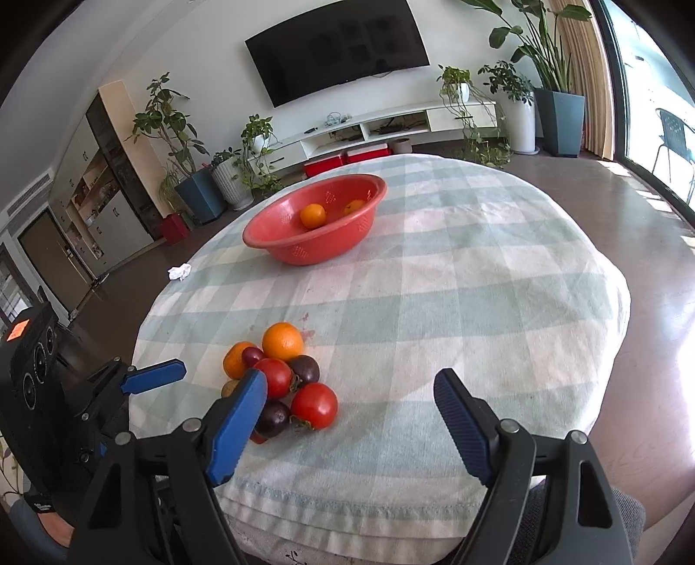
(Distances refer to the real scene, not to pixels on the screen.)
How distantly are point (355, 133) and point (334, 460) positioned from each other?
2.382m

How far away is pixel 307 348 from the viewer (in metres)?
0.236

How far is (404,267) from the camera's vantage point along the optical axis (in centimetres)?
27.0

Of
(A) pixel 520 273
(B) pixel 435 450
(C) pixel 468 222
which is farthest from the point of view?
(C) pixel 468 222

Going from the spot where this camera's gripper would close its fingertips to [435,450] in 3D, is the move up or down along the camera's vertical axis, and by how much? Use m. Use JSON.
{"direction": "down", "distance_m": 0.055}

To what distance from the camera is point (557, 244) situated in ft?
0.713

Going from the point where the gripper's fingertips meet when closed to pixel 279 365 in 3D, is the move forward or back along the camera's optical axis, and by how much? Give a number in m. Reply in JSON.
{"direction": "forward", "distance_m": 0.048}

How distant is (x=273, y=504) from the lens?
13.6 centimetres

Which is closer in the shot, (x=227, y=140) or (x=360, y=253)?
(x=360, y=253)

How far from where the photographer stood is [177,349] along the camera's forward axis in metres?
0.298

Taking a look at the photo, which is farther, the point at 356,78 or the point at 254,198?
the point at 254,198

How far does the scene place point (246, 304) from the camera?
31.5cm

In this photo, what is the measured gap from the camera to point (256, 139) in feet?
6.160

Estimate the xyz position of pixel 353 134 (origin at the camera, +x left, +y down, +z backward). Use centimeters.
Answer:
(-4.6, -144.2, -196.6)

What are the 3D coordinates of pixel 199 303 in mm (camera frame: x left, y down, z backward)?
(224, 2, -356)

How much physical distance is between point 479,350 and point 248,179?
243.6 centimetres

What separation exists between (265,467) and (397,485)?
0.309 feet

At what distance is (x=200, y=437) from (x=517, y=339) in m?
0.205

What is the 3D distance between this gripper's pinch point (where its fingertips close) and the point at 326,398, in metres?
0.053

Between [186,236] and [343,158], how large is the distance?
1.856 m

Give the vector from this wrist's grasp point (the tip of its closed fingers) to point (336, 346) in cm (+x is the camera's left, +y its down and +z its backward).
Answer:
(1.1, 0.2, -9.8)

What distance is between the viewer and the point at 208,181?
86.48 inches

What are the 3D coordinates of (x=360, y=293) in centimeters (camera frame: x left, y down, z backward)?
(-1.2, -0.8, -26.4)

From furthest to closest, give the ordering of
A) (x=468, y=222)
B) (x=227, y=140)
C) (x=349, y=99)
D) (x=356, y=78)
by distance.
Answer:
(x=227, y=140) > (x=349, y=99) > (x=356, y=78) > (x=468, y=222)

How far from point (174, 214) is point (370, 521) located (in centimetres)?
309.5

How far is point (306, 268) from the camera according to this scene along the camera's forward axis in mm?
325

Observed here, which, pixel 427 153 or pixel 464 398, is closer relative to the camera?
pixel 464 398
